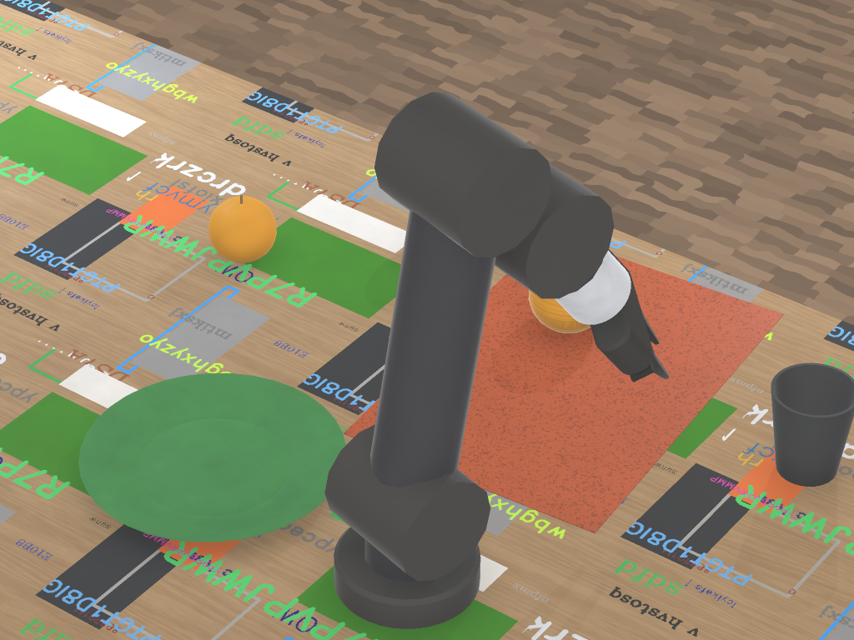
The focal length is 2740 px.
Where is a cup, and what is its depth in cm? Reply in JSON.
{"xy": [811, 422], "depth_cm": 250.3}
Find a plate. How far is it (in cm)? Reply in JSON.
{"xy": [210, 457], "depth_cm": 258.5}
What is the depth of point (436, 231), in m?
2.223
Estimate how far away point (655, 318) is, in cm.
277.2
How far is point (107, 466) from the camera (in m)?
2.560
